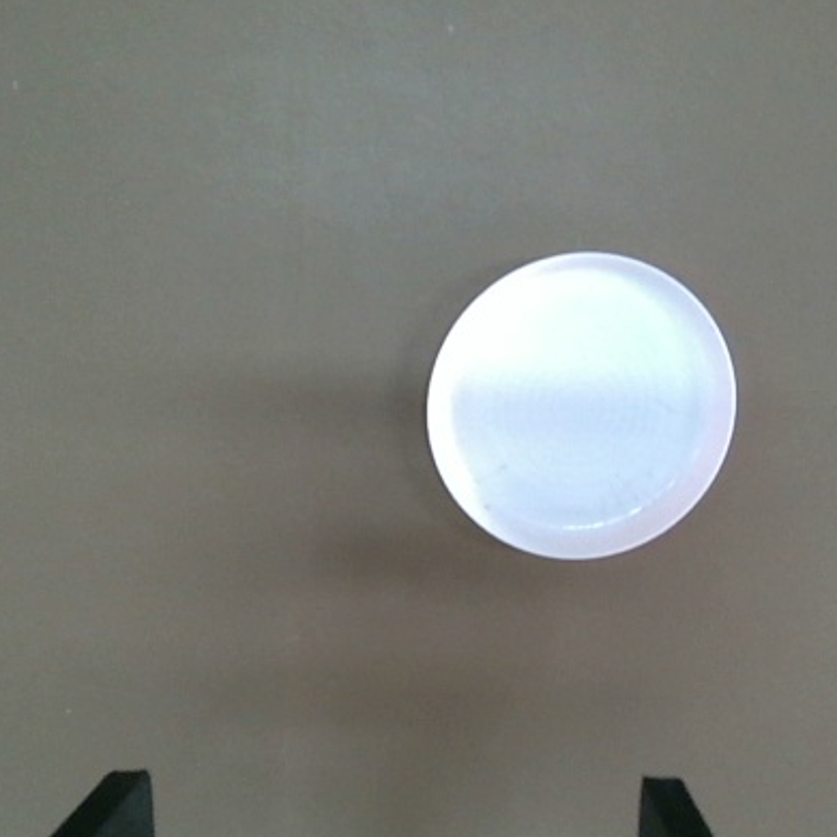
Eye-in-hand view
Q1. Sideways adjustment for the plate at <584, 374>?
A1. Something like 3.6 in to the right.

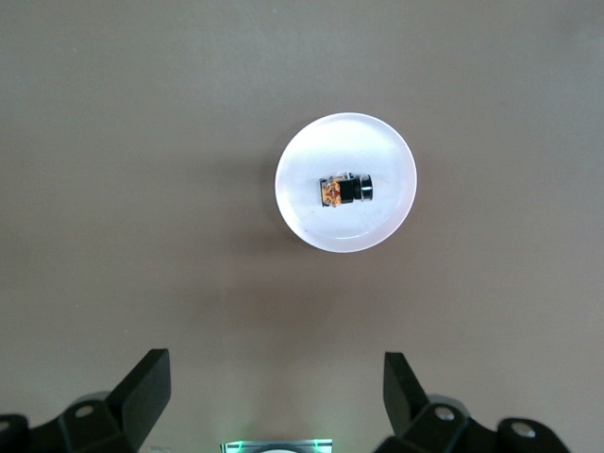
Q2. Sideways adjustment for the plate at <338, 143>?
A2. Something like 2.3 in to the right.

